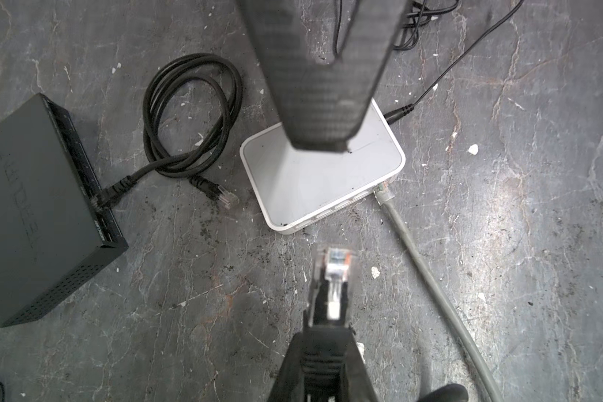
### Is the white switch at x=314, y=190 on the gripper's line, within 50 mm? True or false?
True

